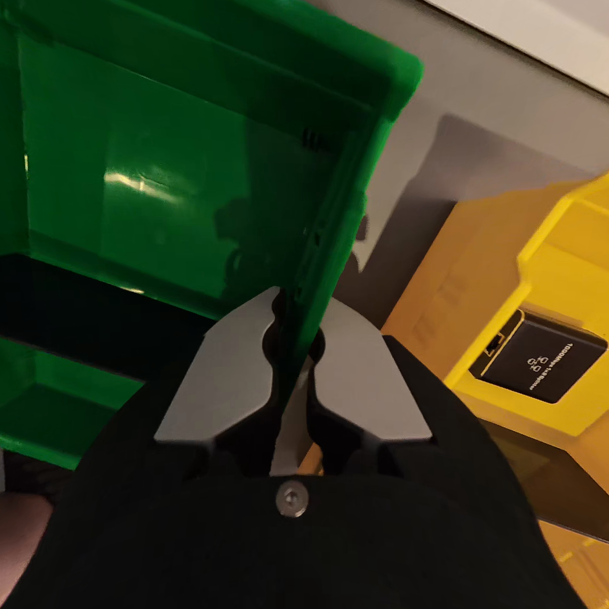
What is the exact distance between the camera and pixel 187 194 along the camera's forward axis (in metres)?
0.173

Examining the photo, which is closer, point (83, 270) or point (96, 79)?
point (96, 79)

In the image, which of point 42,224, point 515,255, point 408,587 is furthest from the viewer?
point 42,224

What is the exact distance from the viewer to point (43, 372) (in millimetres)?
237

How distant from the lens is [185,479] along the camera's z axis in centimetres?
5.6

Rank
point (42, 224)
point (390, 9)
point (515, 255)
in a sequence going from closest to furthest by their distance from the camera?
point (515, 255) < point (390, 9) < point (42, 224)

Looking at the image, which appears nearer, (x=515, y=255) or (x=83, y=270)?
(x=515, y=255)

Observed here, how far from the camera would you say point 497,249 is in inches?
4.07

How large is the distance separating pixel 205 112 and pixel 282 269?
0.100m

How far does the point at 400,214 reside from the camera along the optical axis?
0.174 m

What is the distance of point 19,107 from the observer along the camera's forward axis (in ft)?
0.514

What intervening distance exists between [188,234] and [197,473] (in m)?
0.158

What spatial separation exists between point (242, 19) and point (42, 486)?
41.9 centimetres

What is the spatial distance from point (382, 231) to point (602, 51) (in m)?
0.125

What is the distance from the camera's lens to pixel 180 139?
161 millimetres

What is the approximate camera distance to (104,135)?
0.534 feet

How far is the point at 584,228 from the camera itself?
120 mm

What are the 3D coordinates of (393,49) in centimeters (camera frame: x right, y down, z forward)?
(2.1, -6.1, 6.6)

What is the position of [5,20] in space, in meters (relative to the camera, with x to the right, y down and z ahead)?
(-0.149, -0.141, 0.133)

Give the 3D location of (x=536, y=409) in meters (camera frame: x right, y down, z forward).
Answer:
(0.178, 0.080, 0.219)

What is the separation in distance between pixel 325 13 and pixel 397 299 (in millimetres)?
158

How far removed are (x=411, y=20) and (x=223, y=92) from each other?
0.100m

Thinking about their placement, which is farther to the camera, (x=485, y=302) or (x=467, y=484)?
(x=485, y=302)
